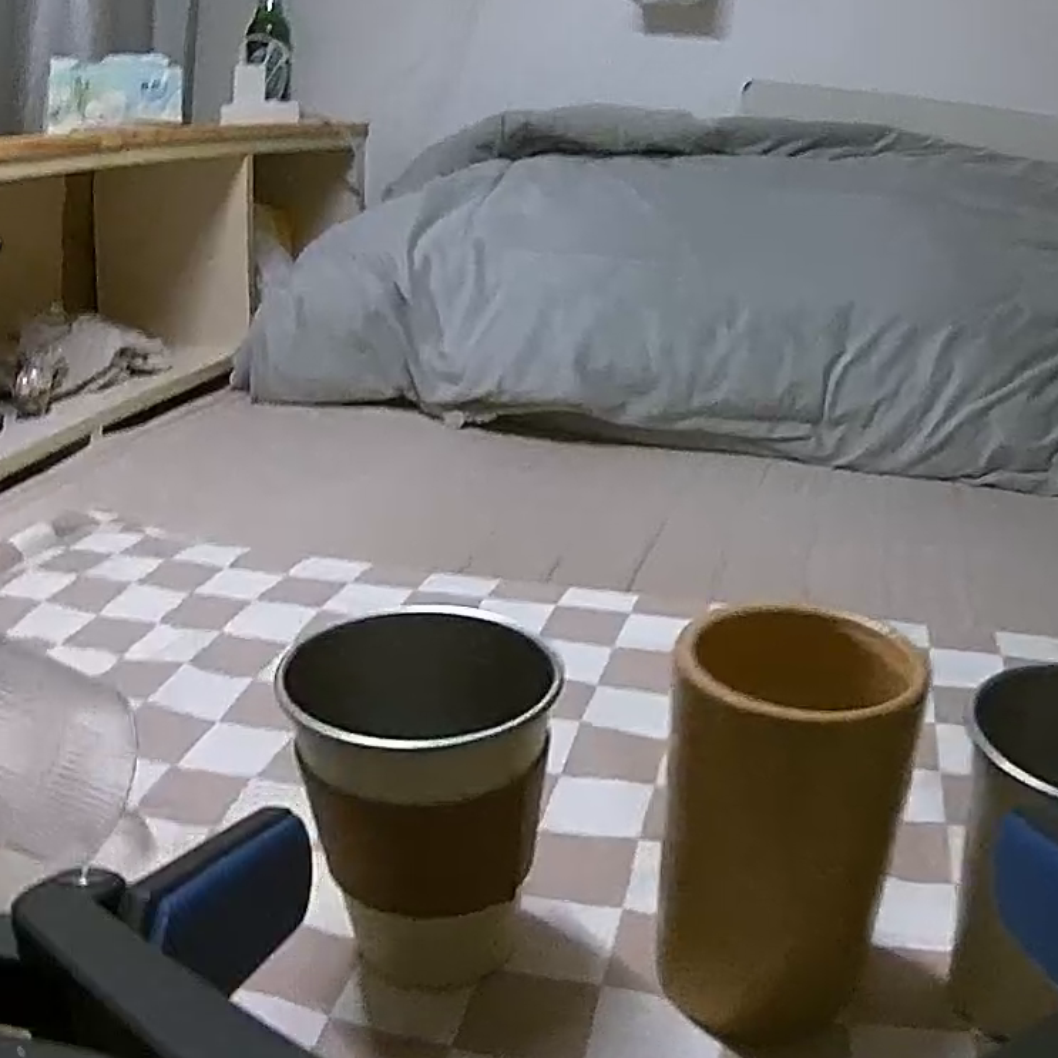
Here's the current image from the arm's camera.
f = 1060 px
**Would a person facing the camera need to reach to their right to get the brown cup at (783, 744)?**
no

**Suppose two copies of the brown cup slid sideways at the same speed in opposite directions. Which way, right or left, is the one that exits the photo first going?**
right

